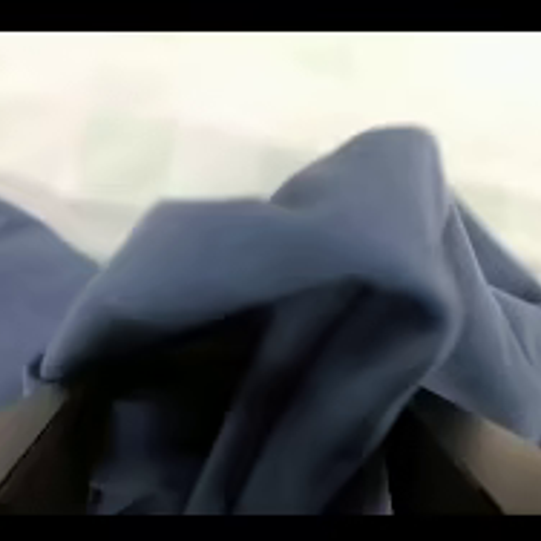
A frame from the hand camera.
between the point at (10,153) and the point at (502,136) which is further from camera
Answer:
the point at (502,136)
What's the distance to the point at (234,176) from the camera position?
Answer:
30.1 cm
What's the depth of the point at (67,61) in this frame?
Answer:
29.9 cm
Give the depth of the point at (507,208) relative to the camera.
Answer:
32.3 cm
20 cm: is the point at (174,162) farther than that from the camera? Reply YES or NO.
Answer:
YES
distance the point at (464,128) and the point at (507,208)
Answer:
4.3 cm
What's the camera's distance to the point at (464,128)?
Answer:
32.9 cm
